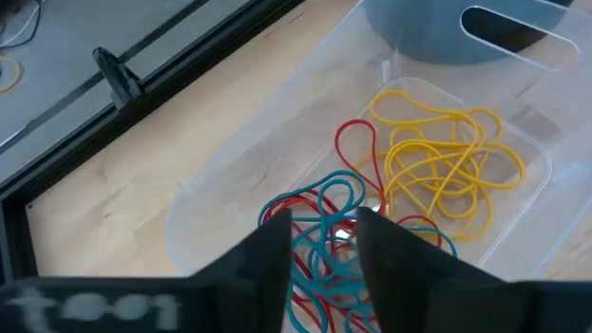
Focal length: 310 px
(1) Estimate how far pixel (573,61) lies from pixel (408,21) in the physical scene. Tell me briefly.
Solution: Best guess: 11.4 centimeters.
(2) Now find how far pixel (257,169) is from pixel (344,301). Tell me briefly.
Solution: It's about 11.1 centimeters.
(3) Can you tell how far pixel (384,84) is from the camera? Tell me briefly.
Solution: Pixel (384,84) sits about 23.2 centimeters away.
(4) What distance is pixel (344,301) from the camera at? Tell me briefly.
Solution: The depth is 17.8 centimeters.
(5) Would you say pixel (573,61) sits under 8 centimeters away from the camera? (Y/N)
Solution: N
